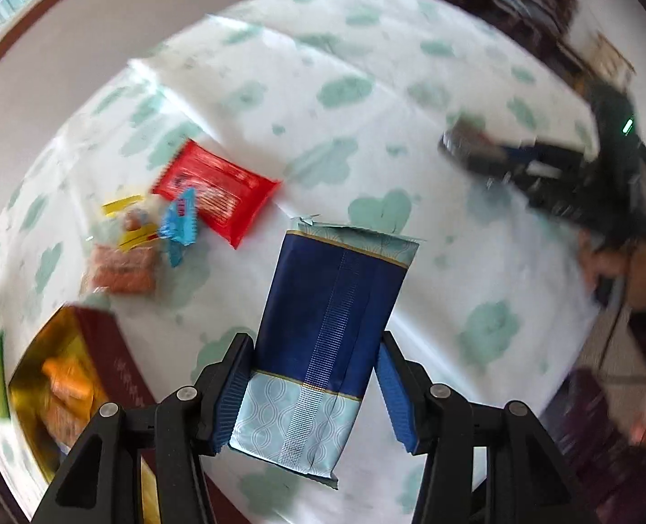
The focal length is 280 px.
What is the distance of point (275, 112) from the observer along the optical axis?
0.245 m

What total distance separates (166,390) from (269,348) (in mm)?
141

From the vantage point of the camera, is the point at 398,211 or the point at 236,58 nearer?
the point at 398,211

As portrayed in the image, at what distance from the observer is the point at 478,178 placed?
8.81 inches

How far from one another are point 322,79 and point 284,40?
0.374 feet

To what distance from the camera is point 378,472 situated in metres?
0.159

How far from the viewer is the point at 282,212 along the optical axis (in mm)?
215

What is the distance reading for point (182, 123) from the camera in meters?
0.247

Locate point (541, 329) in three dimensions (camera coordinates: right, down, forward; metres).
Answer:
(0.194, 0.058, 0.185)

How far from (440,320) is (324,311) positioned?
0.406ft

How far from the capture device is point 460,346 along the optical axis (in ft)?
0.602

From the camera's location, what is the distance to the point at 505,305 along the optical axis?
19.2 cm

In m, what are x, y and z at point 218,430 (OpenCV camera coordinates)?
(-0.029, 0.047, 0.064)

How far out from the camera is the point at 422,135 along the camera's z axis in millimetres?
236

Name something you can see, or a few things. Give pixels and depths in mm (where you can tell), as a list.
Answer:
- orange-brown biscuit pack (123, 268): 186 mm
- cloud-print tablecloth (361, 42): 283 mm
- small light blue candy pack (179, 223): 193 mm
- maroon box (107, 350)
- red wrapper (220, 187): 208 mm
- yellow-edged clear pack (129, 214)

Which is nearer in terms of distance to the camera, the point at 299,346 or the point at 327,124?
the point at 299,346

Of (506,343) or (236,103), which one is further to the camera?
(236,103)

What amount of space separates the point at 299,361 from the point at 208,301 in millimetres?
121
